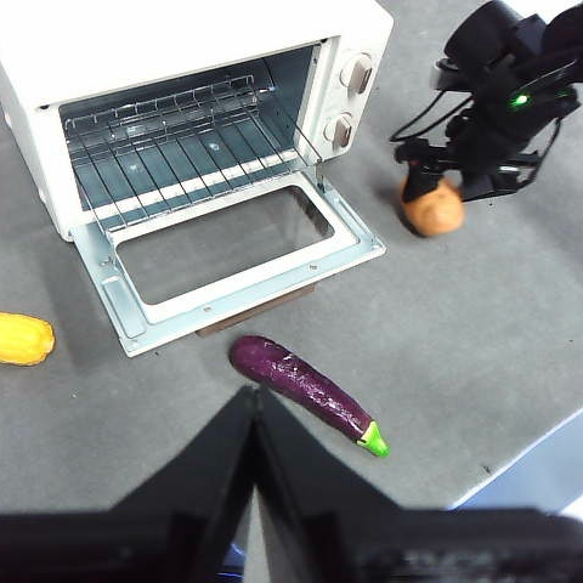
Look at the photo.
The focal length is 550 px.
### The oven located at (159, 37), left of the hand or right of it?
left

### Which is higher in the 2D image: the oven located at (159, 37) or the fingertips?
the oven located at (159, 37)

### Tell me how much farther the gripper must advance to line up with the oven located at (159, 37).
422 millimeters

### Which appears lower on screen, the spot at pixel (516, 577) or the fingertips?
the spot at pixel (516, 577)

